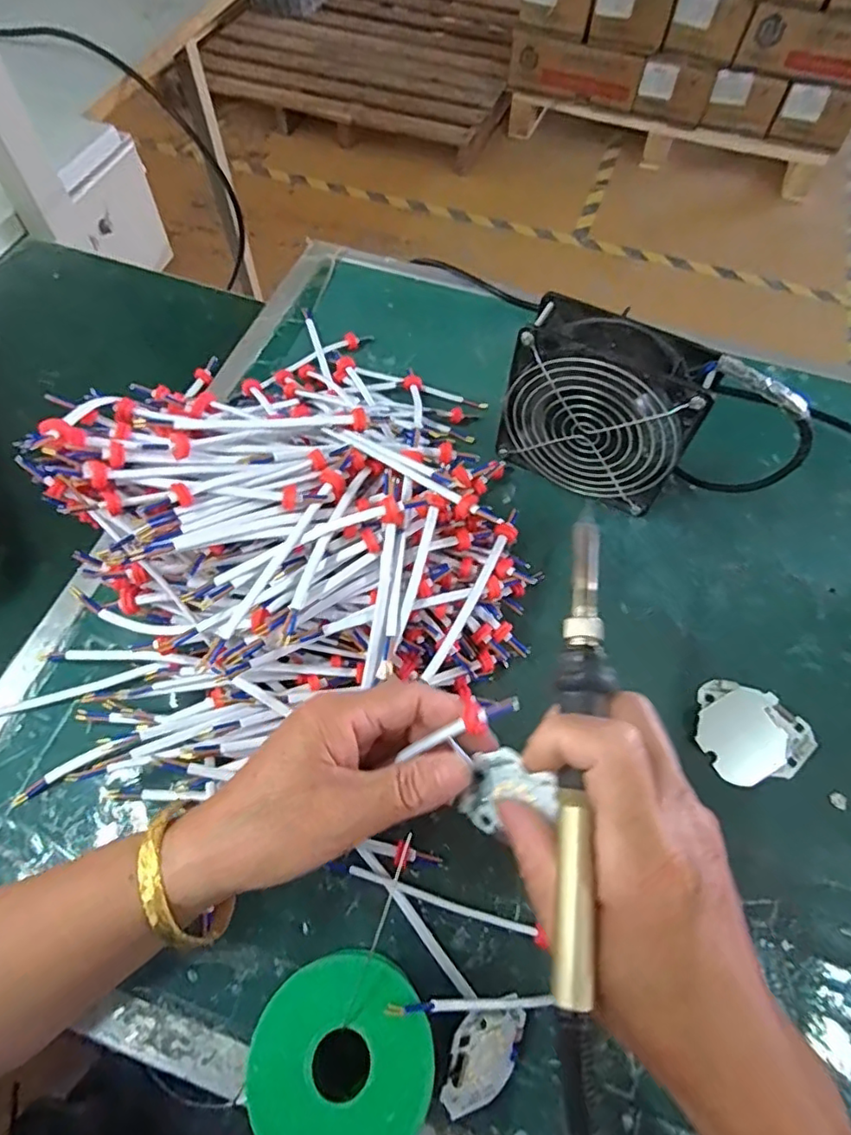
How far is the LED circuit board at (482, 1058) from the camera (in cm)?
26.1
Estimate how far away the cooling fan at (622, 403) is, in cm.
40.0
